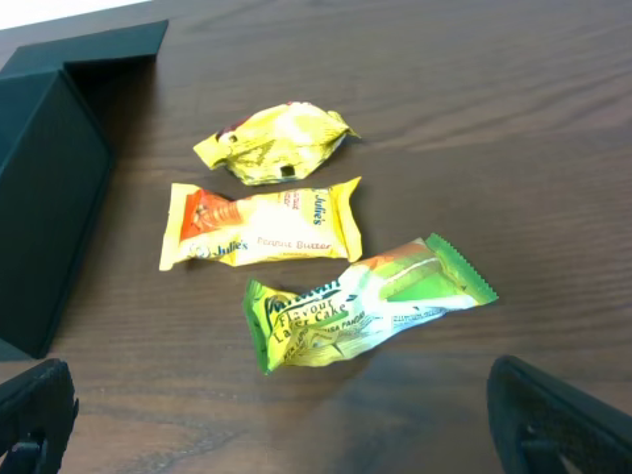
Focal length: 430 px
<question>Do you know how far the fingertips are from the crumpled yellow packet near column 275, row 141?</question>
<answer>about 0.222 m</answer>
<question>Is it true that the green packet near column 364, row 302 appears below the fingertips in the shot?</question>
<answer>no</answer>
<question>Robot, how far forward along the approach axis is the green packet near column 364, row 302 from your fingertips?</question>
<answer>about 0.102 m</answer>
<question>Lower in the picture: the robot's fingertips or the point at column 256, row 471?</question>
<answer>the point at column 256, row 471</answer>
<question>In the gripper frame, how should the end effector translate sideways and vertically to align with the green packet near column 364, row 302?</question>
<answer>0.043 m right, 0.044 m down</answer>
